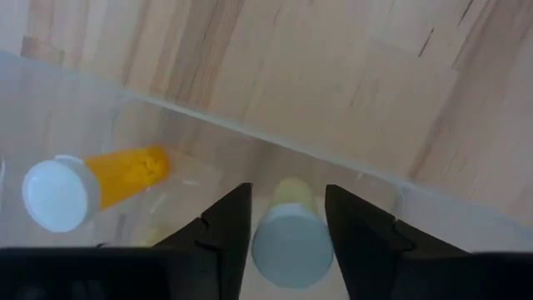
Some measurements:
Looking through the camera, the white cap near (x=60, y=184) is about nine centimetres away.
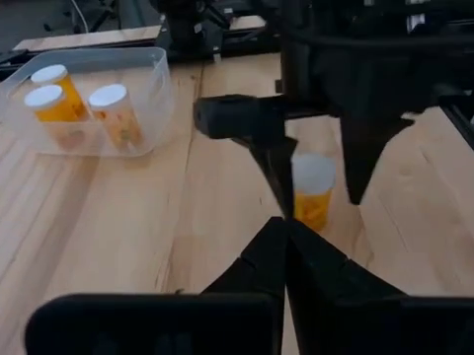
Looking through the camera, the bottle near (x=109, y=102) is about thirty-seven centimetres away.
